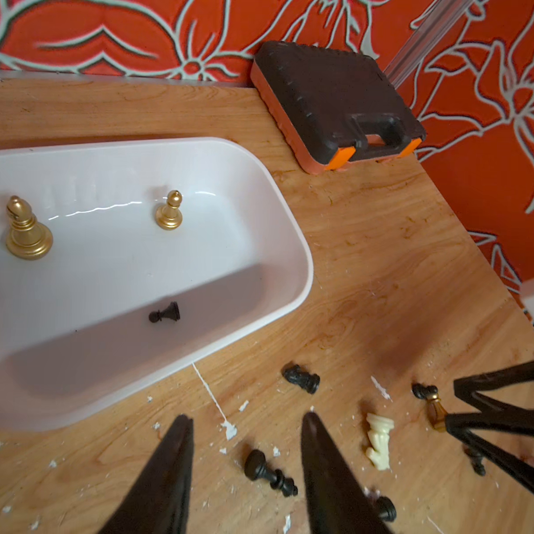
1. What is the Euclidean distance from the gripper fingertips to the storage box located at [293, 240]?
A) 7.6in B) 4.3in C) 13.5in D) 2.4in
A
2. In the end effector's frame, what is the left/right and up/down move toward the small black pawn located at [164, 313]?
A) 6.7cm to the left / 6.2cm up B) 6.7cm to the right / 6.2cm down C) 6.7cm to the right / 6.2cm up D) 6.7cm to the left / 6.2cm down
D
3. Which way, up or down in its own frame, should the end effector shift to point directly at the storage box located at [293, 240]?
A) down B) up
A
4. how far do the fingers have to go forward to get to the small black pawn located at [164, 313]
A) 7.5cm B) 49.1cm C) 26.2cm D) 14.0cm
D
